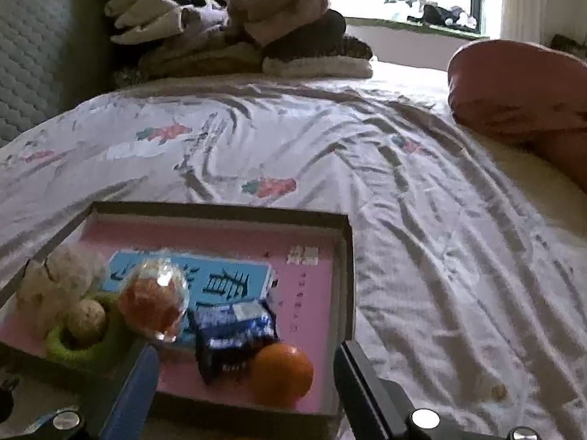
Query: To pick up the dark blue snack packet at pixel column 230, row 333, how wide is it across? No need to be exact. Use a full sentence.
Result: The width across the dark blue snack packet at pixel column 230, row 333 works out to 55 mm.
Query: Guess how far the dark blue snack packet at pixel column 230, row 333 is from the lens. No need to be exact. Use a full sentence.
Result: The estimated depth of the dark blue snack packet at pixel column 230, row 333 from the camera is 233 mm.
